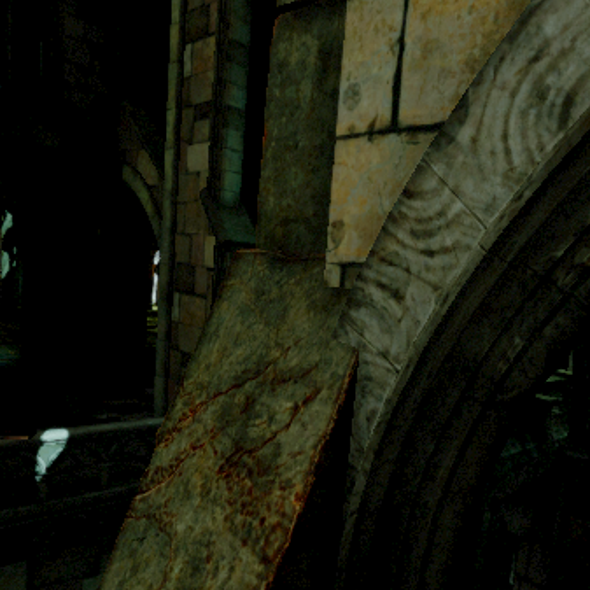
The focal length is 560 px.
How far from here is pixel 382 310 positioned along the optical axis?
4.90ft

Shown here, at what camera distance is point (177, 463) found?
1.96 meters

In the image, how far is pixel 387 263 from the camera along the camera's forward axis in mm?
1489

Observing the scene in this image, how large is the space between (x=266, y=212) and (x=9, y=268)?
78.9 ft

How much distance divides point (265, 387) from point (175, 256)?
12222 millimetres

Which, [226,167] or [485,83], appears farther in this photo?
[226,167]

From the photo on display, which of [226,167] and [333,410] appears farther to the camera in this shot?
[226,167]

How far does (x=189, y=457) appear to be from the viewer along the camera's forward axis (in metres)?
1.91

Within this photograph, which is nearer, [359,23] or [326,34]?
[359,23]

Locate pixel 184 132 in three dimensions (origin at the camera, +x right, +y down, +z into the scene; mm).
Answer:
(-2265, -3497, 13482)

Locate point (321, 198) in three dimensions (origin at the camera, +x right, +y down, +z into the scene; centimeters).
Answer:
(10, -31, 191)

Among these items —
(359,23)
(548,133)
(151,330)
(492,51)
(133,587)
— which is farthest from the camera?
(151,330)

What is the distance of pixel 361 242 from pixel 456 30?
59cm

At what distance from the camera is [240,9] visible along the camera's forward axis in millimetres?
12413

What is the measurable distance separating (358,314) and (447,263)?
0.34m

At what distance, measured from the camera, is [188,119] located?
13369 mm

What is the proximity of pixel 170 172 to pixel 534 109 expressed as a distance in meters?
13.2

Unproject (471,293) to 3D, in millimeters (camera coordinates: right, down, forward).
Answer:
(421, -4, 1281)

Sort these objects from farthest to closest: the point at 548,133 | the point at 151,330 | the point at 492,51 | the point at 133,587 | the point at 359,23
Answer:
the point at 151,330 → the point at 133,587 → the point at 359,23 → the point at 492,51 → the point at 548,133

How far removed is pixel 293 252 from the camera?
6.64ft

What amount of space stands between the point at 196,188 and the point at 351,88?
11605 mm

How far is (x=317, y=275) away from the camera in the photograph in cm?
183

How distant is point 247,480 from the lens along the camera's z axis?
5.49ft
